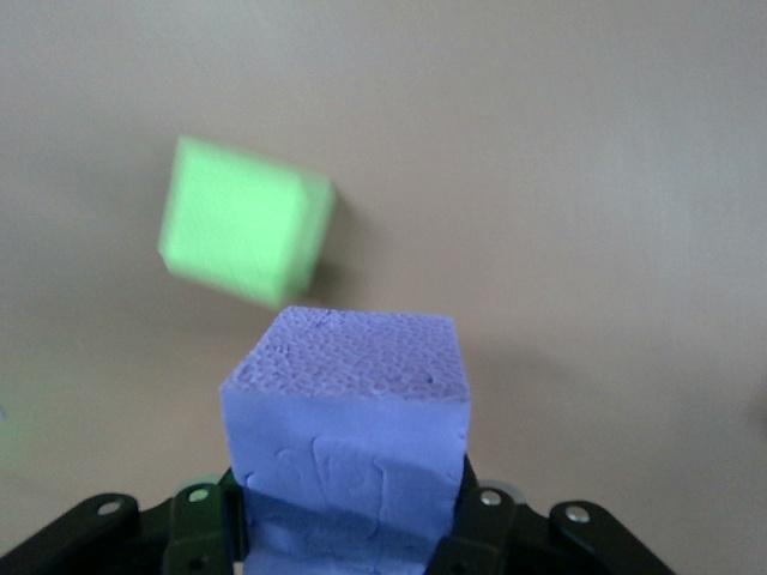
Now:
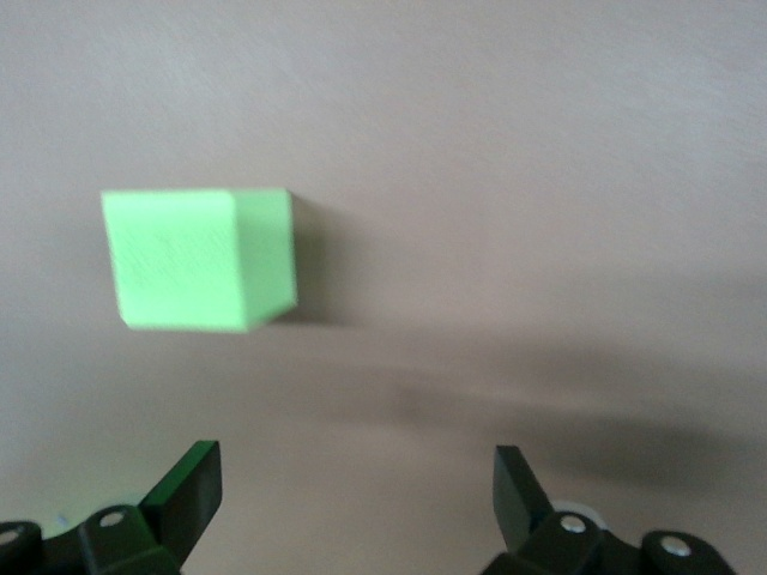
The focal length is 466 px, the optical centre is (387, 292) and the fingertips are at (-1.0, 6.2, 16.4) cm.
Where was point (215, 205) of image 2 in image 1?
[287, 189]
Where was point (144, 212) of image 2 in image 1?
[220, 174]
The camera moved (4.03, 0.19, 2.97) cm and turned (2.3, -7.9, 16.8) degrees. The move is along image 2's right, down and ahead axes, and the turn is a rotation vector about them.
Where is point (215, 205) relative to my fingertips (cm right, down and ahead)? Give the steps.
Same point in image 1: (287, 189)
Lens distortion: small
Without the rotation = (287, 189) rotated by (-2.3, 7.9, -16.8) degrees = (330, 233)
Shift in x = 330 - 215 = 115 px
Pixels from centre = 330 - 387 = -57 px
Depth = (focal length · move right - pixels from centre · move ahead) / shift = (466 · 4.03 - (-57) · 2.97) / 115 = (1877.98 - (-169.29)) / 115 = 2047.27 / 115 = 17.8 cm
Right of the camera = (x - centre x) · depth / focal length = (215 - 387) · 17.8 / 466 = -6.6 cm
Down from the camera = (y - centre y) · depth / focal length = (205 - 292) · 17.8 / 466 = -3.3 cm
From the fingertips = (right, down, depth) - fingertips = (-6.6, -3.3, 17.8) - (-1.0, 6.2, 16.4) = (-5.6, -9.5, 1.4) cm
Would the fingertips close on that exact spot? no
